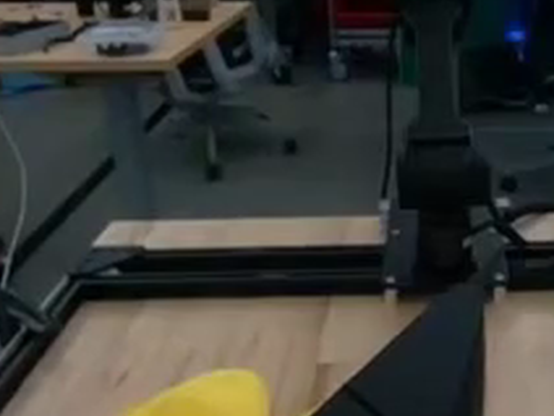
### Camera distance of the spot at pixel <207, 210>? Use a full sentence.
The distance from the camera to the spot at pixel <207, 210> comes out to 3.1 m.

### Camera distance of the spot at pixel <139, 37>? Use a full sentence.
The camera is separated from the spot at pixel <139, 37> by 2.2 m.

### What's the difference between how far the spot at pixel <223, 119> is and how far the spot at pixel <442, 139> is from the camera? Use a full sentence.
Depth-wise, the spot at pixel <223, 119> exceeds the spot at pixel <442, 139> by 3.1 m.

